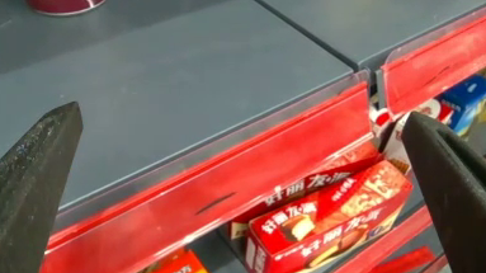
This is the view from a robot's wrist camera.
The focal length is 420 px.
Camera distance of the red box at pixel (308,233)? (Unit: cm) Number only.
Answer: 53.0
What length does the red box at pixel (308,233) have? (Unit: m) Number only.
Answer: 0.253
